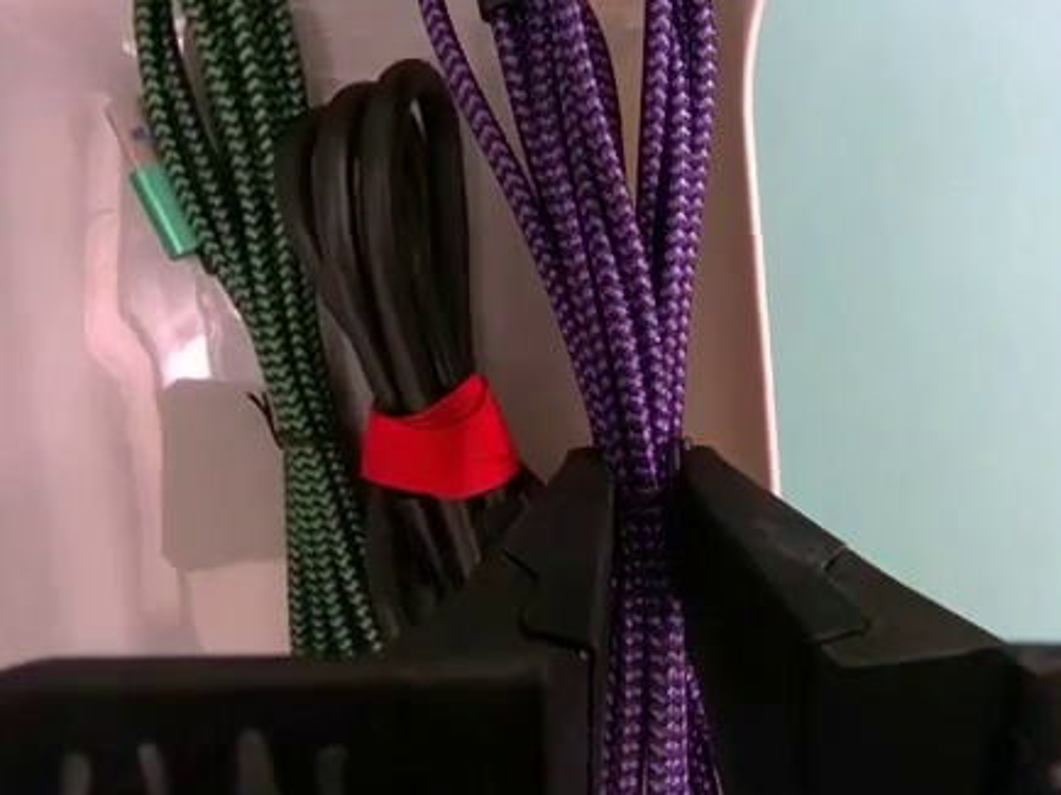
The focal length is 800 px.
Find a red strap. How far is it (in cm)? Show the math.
Location: (436, 451)
Edges: (362, 474), (505, 425)
Span in the image = √((505 - 362)² + (474 - 425)²) = 151 px
Real span ≈ 2.7 cm
Depth = focal length × real span / span in the image = 800 × 2.7 / 151 = 14.3 cm
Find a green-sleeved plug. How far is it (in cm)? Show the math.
Location: (150, 179)
Edges: (115, 103), (183, 254)
Span in the image = √((183 - 115)² + (254 - 103)²) = 166 px
Real span ≈ 2.9 cm
Depth = focal length × real span / span in the image = 800 × 2.9 / 166 = 14.0 cm
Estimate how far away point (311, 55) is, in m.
0.149
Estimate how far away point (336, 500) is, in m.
0.147
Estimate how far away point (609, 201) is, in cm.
9.8
